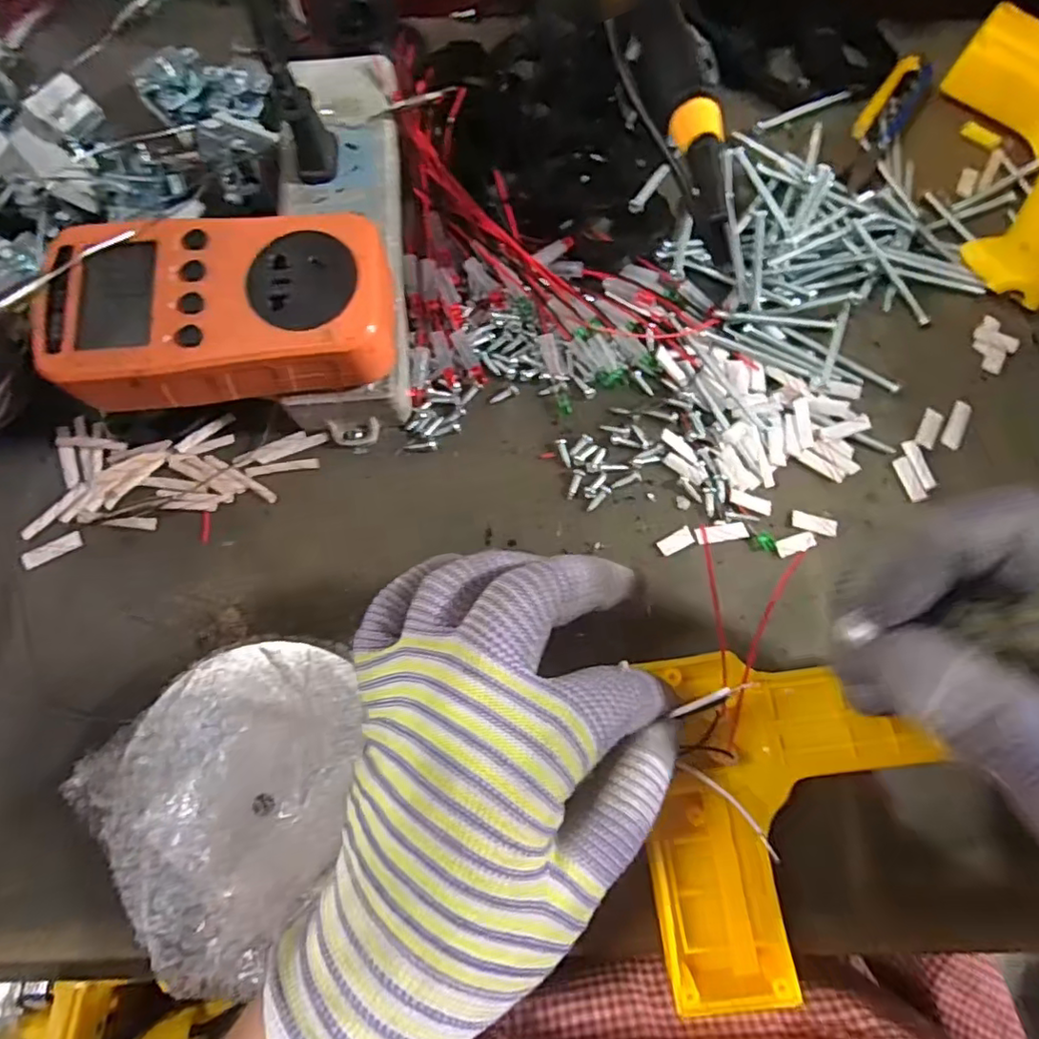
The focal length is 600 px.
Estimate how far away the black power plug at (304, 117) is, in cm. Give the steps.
Endpoints: (285, 64), (323, 184)
Actual size ≈ 5.4 cm
Size in pixels = √((323 − 285)² + (184 − 64)²) = 126 px
Distance = focal length × actual size / size in pixels = 600 × 5.4 / 126 = 25.7 cm
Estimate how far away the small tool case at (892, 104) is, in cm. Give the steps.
Endpoints: (925, 60), (862, 148)
Actual size ≈ 5.9 cm
Size in pixels = √((925 − 862)² + (148 − 60)²) = 108 px
Distance = focal length × actual size / size in pixels = 600 × 5.9 / 108 = 32.8 cm
